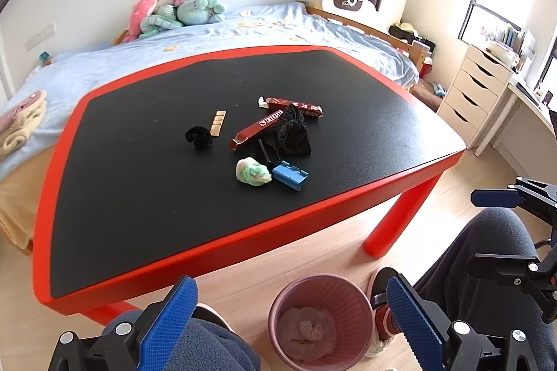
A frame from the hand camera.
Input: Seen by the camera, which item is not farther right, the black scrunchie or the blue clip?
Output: the black scrunchie
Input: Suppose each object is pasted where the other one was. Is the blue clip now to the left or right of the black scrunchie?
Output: left
